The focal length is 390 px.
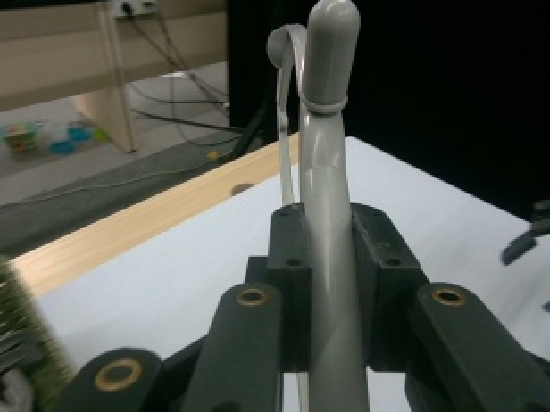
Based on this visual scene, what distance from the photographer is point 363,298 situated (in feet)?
0.279

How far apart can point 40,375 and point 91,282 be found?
0.109 metres

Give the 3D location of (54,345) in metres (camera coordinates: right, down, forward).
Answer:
(-0.140, 0.089, 0.251)

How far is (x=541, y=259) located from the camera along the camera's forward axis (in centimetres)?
49.5

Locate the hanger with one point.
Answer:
(327, 216)

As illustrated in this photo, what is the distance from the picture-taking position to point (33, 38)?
49.29 inches

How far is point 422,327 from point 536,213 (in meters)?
0.385

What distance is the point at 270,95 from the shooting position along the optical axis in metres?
1.491

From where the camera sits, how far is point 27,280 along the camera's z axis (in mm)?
444

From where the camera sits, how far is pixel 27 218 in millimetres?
1353

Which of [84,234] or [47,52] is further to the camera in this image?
[47,52]

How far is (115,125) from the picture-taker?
65.60 inches

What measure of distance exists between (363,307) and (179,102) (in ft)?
6.981

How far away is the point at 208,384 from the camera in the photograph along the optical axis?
0.051 meters

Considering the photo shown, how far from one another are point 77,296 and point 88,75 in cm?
124.1

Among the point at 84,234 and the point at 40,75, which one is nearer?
the point at 84,234

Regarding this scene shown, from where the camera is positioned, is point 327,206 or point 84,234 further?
point 84,234

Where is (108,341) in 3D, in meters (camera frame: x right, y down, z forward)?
(-0.159, 0.130, 0.376)
